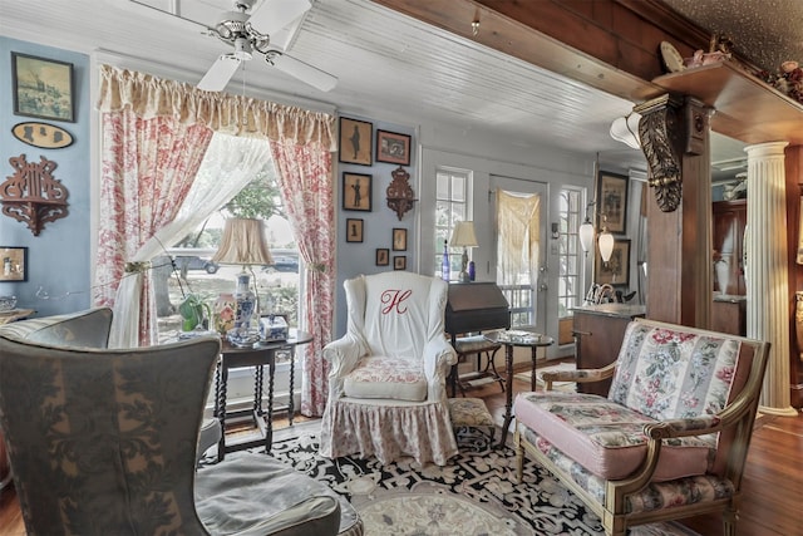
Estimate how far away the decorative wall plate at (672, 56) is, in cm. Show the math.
Edges: (662, 41), (679, 71)
Real size ~ 18.7 cm
Apparent size = sqrt((679 - 662)**2 + (71 - 41)**2) = 34 px
Focal length ~ 390 px
Distance from the camera = focal length * real size / apparent size = 390 * 18.7 / 34 = 214.5 cm
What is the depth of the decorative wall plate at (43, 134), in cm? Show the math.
Edges: (10, 130), (75, 141)
Real size ~ 39.8 cm
Apparent size = sqrt((75 - 10)**2 + (141 - 130)**2) = 66 px
Distance from the camera = focal length * real size / apparent size = 390 * 39.8 / 66 = 235.2 cm
